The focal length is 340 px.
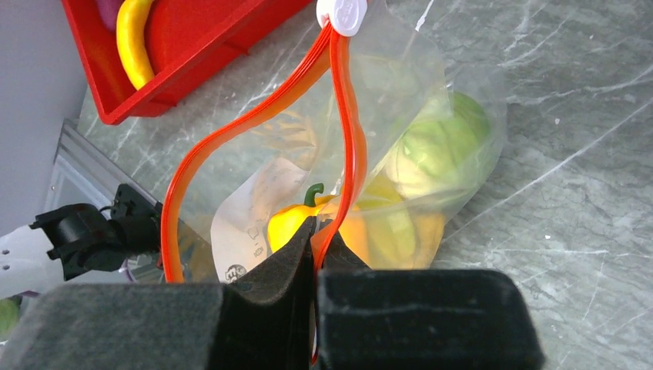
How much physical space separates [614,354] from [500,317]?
38.3 cm

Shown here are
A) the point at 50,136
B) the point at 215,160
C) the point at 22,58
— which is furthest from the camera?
the point at 50,136

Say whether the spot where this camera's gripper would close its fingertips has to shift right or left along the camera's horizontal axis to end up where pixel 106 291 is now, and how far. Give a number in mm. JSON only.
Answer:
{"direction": "left", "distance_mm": 17}

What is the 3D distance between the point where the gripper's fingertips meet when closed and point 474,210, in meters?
0.240

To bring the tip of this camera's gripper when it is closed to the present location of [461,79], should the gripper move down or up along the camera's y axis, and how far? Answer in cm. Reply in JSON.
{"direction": "up", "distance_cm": 12.3}

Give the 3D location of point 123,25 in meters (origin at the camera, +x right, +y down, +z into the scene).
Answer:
(-0.302, -0.229, 0.478)

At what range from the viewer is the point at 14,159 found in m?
0.587

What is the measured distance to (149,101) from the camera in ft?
1.488

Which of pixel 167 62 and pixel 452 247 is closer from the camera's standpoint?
pixel 452 247

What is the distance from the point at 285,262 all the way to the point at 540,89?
12.46 inches

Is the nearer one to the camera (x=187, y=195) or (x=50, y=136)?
(x=187, y=195)

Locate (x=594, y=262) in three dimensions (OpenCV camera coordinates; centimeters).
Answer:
(23.7, 7.1, 29.9)

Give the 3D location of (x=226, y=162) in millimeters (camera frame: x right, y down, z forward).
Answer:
(-148, -30, 466)

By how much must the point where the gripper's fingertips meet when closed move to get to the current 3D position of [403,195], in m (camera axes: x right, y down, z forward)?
(0.061, -0.010, 0.109)

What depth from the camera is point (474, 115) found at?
265 millimetres

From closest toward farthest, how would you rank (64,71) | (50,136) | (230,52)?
(230,52) < (64,71) < (50,136)

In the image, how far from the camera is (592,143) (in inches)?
11.57

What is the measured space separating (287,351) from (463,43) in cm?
34.8

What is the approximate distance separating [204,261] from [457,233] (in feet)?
1.162

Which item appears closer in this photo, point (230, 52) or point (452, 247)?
point (452, 247)

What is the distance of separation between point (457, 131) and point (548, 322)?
216 millimetres

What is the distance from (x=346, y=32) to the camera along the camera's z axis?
0.105m

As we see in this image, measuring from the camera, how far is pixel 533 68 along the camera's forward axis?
308mm

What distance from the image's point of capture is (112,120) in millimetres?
444

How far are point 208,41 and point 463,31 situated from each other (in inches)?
10.62

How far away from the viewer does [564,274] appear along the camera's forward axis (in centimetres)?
30.9

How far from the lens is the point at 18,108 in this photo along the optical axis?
55.2cm
